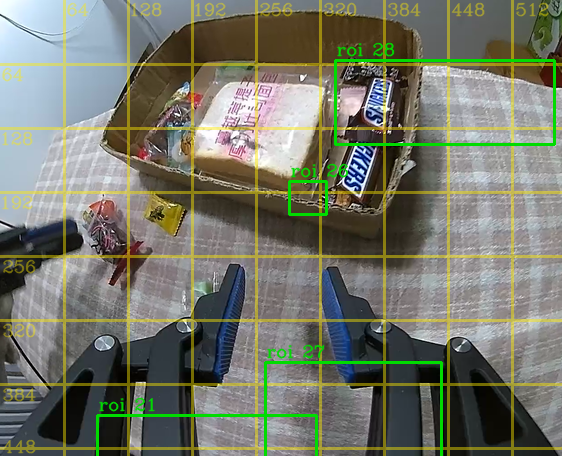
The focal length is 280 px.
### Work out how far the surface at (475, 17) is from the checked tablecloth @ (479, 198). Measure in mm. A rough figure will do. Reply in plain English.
Around 635 mm.

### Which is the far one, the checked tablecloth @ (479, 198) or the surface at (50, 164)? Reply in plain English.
The surface at (50, 164) is deeper.

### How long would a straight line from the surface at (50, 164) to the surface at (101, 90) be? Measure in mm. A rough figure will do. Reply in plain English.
It comes to 271 mm.

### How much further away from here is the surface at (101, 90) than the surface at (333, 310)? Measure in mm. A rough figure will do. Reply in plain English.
by 412 mm

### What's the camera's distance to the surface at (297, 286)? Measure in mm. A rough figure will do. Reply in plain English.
194 mm from the camera.

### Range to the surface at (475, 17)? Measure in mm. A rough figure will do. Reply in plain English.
Somewhere near 398 mm.

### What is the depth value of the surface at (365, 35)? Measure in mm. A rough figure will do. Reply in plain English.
That's 186 mm.

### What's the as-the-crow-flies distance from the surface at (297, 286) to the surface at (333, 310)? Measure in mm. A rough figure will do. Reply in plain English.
About 99 mm, straight-line.

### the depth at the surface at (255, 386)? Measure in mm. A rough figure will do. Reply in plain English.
Roughly 179 mm from the viewpoint.

